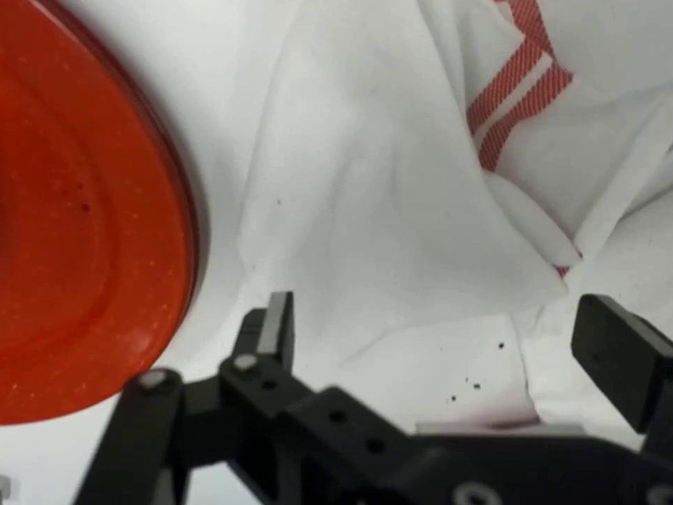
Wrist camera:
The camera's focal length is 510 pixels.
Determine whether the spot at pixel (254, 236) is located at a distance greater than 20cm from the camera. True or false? True
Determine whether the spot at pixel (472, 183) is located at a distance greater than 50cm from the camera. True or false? False
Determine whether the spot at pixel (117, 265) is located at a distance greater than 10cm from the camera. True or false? True
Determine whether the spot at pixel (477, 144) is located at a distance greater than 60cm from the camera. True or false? False
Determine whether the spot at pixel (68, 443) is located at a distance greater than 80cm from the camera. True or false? False
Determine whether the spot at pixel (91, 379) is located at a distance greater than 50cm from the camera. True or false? False
